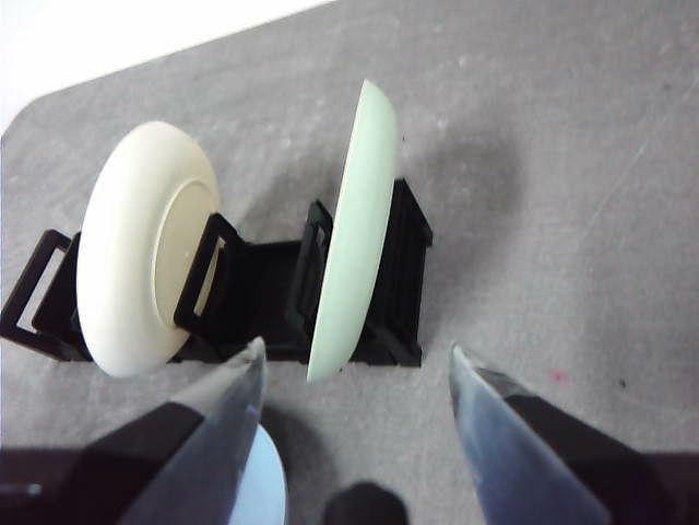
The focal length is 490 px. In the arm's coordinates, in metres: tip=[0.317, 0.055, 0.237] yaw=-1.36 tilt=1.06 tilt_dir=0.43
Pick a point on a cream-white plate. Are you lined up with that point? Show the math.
Cream-white plate: pixel (142, 245)
Where the gripper would land if lowered vertically: (486, 512)
Error right in the image ≈ -0.173 m
Error up in the image ≈ 0.137 m
Image right, in the arm's axes = (cos(yaw), sin(yaw)) = (cos(-1.36), sin(-1.36)) = (0.209, -0.978)
Image up, in the arm's axes = (-sin(yaw), cos(yaw)) = (0.978, 0.209)
Move = error right * image right + error up * image up = -0.173 * (0.209, -0.978) + 0.137 * (0.978, 0.209) = (0.098, 0.198) m
Target = tip + move = (0.317, 0.055) + (0.098, 0.198) = (0.415, 0.253) m
Distance to move = sqrt(0.098^2 + 0.198^2) = 0.221 m
Lined up (within 0.02 m)? 0.221 >= 0.02, so no
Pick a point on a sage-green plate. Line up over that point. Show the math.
Sage-green plate: pixel (356, 230)
Where the gripper would land if lowered vertically: (486, 512)
Error right in the image ≈ -0.022 m
Error up in the image ≈ 0.097 m
Image right, in the arm's axes = (cos(yaw), sin(yaw)) = (cos(-1.36), sin(-1.36)) = (0.209, -0.978)
Image up, in the arm's axes = (-sin(yaw), cos(yaw)) = (0.978, 0.209)
Move = error right * image right + error up * image up = -0.022 * (0.209, -0.978) + 0.097 * (0.978, 0.209) = (0.090, 0.042) m
Target = tip + move = (0.317, 0.055) + (0.090, 0.042) = (0.407, 0.097) m
Distance to move = sqrt(0.090^2 + 0.042^2) = 0.099 m
Already lined up (within 0.02 m)? 0.099 >= 0.02, so no
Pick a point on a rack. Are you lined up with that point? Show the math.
Rack: pixel (256, 294)
Where the gripper would land if lowered vertically: (486, 512)
Error right in the image ≈ -0.180 m
Error up in the image ≈ 0.189 m
Image right, in the arm's axes = (cos(yaw), sin(yaw)) = (cos(-1.36), sin(-1.36)) = (0.209, -0.978)
Image up, in the arm's axes = (-sin(yaw), cos(yaw)) = (0.978, 0.209)
Move = error right * image right + error up * image up = -0.180 * (0.209, -0.978) + 0.189 * (0.978, 0.209) = (0.147, 0.216) m
Target = tip + move = (0.317, 0.055) + (0.147, 0.216) = (0.464, 0.271) m
Distance to move = sqrt(0.147^2 + 0.216^2) = 0.261 m
Lined up (within 0.02 m)? 0.261 >= 0.02, so no
